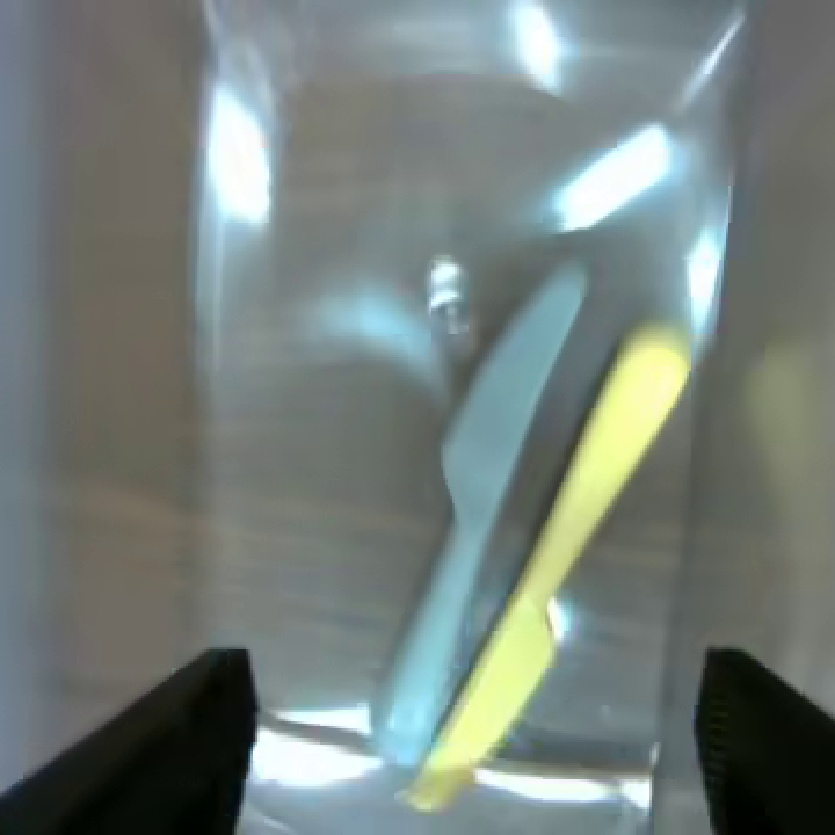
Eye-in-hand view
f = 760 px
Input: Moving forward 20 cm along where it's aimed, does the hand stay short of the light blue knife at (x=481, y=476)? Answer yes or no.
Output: no
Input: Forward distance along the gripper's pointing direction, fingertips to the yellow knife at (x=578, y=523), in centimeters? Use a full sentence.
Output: The axial distance from the jaws to the yellow knife at (x=578, y=523) is 13.3 cm.
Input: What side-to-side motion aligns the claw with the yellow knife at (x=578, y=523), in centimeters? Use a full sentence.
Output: Lining my fingers up with the yellow knife at (x=578, y=523) takes a sideways move of 3.7 cm to the right.
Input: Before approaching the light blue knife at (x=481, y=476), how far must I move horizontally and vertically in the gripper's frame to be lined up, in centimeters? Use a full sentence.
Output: In the gripper frame, pointing the fingers straight at the light blue knife at (x=481, y=476) calls for a shift of 0.5 cm to the right and 4.6 cm down.
